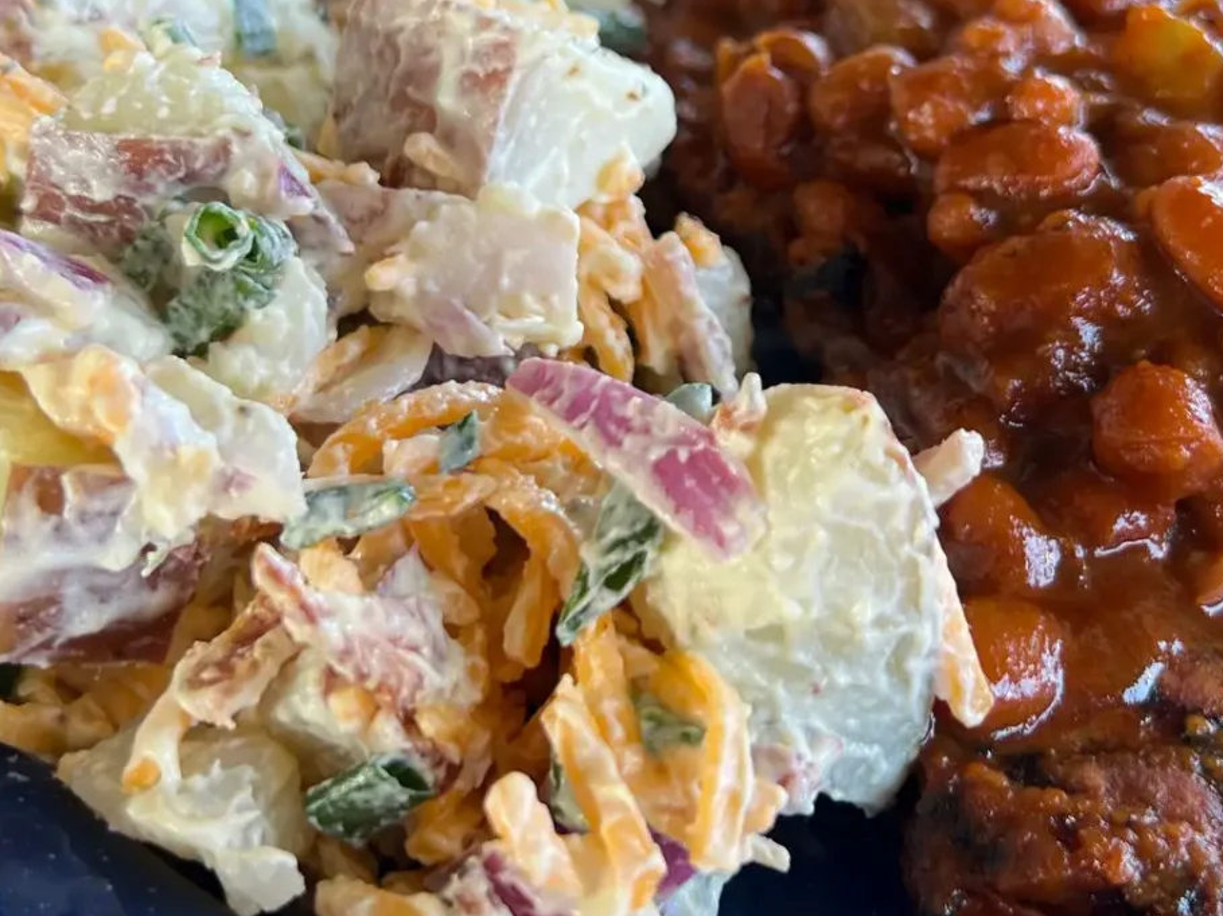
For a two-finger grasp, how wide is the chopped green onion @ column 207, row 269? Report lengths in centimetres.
1.1 centimetres
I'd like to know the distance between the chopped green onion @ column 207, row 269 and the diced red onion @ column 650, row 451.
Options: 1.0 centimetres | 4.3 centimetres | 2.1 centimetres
4.3 centimetres
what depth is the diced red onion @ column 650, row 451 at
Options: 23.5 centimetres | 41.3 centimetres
23.5 centimetres
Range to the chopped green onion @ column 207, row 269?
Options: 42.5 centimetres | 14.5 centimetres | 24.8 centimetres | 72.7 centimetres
24.8 centimetres
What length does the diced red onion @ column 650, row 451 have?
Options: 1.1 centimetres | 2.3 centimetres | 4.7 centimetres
2.3 centimetres
